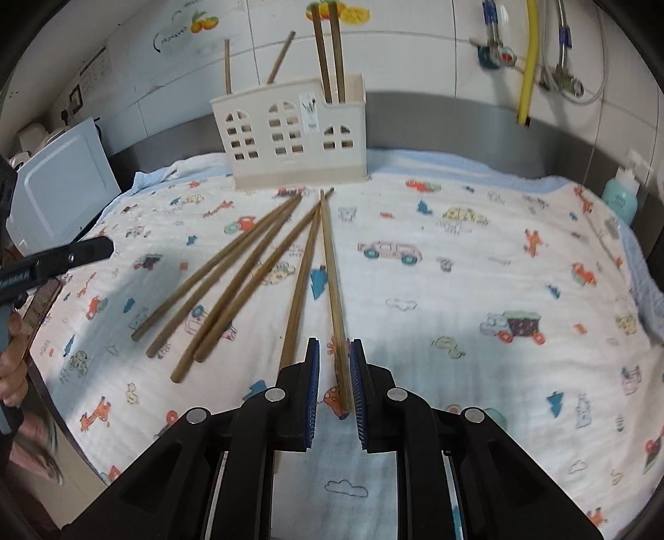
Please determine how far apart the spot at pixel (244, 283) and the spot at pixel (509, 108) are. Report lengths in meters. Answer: It comes to 0.476 meters.
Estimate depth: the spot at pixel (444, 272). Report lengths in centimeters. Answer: It's roughly 19.4 centimeters from the lens.
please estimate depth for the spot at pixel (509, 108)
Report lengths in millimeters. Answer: It's roughly 272 millimeters from the lens.
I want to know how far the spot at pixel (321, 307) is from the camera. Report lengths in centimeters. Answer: It's 18.3 centimeters away.
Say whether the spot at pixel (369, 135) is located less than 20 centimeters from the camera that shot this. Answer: no
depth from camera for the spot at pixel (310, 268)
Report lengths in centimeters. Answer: Approximately 20.9 centimeters.
